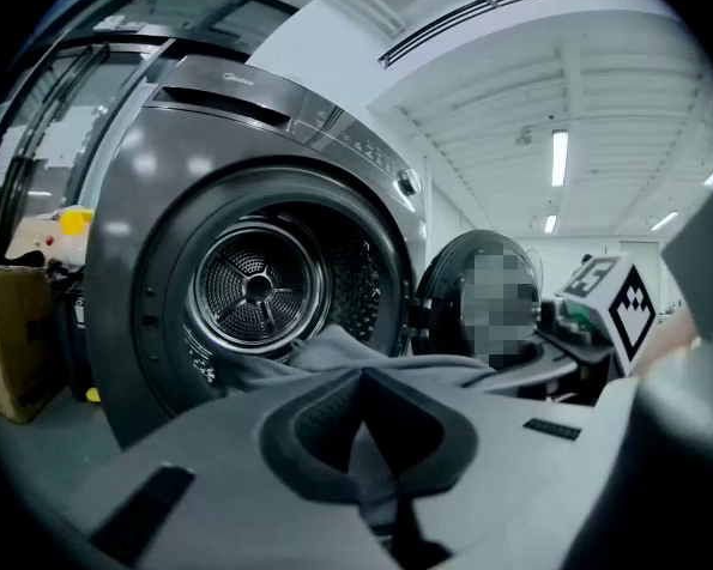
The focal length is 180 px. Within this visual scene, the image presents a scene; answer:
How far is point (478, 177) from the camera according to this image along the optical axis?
8.332ft

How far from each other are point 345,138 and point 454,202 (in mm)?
3660

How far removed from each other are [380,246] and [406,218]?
9.9 centimetres

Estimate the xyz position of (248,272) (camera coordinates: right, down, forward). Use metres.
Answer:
(-0.383, -0.043, 0.589)

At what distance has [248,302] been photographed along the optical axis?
1.951 feet

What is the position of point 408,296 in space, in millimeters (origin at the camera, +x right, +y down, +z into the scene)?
(117, 26, 400)

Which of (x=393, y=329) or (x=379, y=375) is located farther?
(x=393, y=329)

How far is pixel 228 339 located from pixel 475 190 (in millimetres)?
4255

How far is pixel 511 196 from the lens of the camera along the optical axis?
9.049 ft

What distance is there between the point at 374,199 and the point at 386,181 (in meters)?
0.06

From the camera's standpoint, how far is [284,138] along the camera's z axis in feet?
0.61

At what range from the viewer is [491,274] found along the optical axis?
0.37 metres

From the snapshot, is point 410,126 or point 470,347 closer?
point 470,347

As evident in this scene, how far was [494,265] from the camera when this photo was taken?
14.65 inches

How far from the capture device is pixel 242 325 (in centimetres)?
58.2

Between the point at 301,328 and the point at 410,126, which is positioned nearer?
the point at 301,328

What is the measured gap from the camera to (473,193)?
120.94 inches
